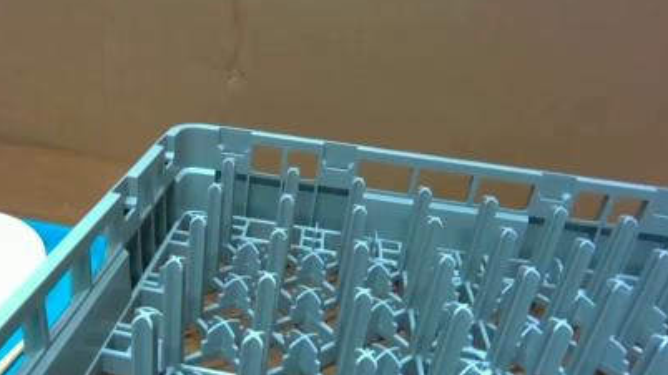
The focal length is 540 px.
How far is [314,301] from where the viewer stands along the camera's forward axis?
0.382 m

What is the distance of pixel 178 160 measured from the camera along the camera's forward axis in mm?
464

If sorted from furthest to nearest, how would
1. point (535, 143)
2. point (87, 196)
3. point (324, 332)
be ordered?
point (535, 143), point (87, 196), point (324, 332)

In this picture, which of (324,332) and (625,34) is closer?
(324,332)

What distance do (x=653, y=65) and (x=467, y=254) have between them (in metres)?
0.254

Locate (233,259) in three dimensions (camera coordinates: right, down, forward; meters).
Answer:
(-0.081, 0.058, 0.426)

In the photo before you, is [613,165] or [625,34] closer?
[625,34]

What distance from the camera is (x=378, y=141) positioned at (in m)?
0.590

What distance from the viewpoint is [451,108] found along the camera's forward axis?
572 mm

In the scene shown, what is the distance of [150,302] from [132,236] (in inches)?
2.14

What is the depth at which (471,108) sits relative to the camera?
0.571m

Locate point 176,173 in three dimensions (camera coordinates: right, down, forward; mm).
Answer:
(-140, -13, 467)

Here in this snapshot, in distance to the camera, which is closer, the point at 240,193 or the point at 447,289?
the point at 447,289

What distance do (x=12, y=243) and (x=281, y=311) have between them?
214mm

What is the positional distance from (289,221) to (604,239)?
0.891 ft

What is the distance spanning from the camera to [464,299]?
45.0 centimetres

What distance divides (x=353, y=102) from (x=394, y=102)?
0.139ft

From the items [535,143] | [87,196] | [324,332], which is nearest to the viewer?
[324,332]

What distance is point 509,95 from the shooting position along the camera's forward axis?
1.848 feet

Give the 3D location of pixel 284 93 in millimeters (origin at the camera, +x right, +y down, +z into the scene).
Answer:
(-54, -100, 579)

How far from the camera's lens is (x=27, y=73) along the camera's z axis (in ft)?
1.950

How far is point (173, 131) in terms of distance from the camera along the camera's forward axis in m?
0.449

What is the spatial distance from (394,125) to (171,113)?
24.7cm
